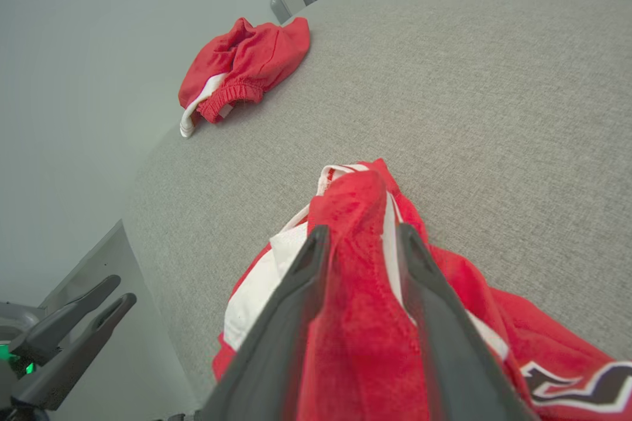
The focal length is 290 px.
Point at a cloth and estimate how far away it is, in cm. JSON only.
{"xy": [247, 60], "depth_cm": 31.8}
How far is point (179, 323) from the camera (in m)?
0.256
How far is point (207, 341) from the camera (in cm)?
22.8
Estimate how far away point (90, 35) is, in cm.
64.7
